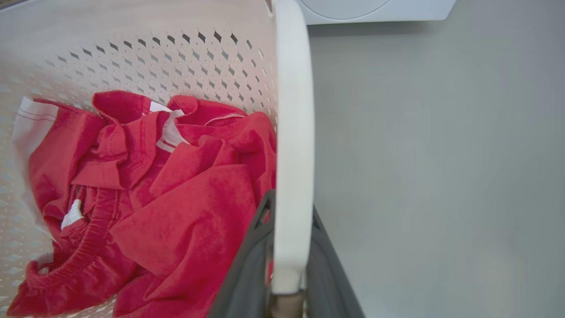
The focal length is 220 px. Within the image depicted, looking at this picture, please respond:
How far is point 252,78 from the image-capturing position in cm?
16.2

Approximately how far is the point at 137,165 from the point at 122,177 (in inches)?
0.62

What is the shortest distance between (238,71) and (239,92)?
0.060 ft

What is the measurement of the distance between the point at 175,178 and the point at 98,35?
0.365ft

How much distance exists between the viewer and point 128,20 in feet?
0.447

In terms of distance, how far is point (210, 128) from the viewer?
0.605 feet

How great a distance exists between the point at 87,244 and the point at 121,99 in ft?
0.415

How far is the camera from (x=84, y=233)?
18.2 cm

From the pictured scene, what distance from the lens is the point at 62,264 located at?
0.176m

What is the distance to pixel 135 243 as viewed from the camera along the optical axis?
15.5 cm

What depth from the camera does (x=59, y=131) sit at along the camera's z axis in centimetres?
18.7

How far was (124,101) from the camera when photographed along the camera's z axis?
0.621 ft

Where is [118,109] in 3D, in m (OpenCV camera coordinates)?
(-0.146, -0.060, 0.191)

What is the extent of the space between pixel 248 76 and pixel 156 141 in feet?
0.329

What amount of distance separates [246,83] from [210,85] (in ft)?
0.114

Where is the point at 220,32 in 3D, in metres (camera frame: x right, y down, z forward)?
(-0.040, -0.093, 0.138)

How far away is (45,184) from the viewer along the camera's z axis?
187 millimetres

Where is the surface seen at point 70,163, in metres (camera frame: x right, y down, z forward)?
(-0.182, -0.011, 0.181)
